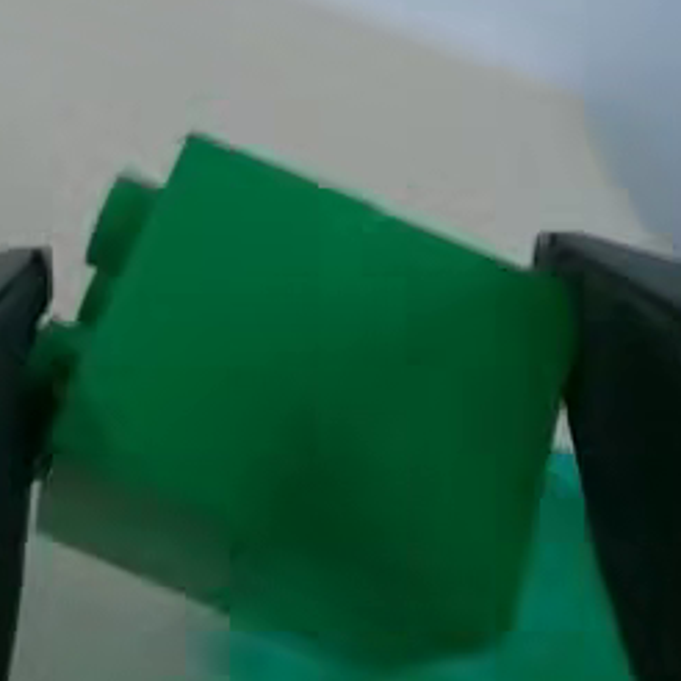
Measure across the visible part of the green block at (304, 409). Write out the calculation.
Actual span: about 4.0 cm
Opposite edges: (222, 610), (385, 213)
Span in the image = sqrt((385 - 222)^2 + (610 - 213)^2) = 429 px
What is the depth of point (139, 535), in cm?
9.5
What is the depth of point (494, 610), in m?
0.09
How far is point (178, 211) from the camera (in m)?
0.09
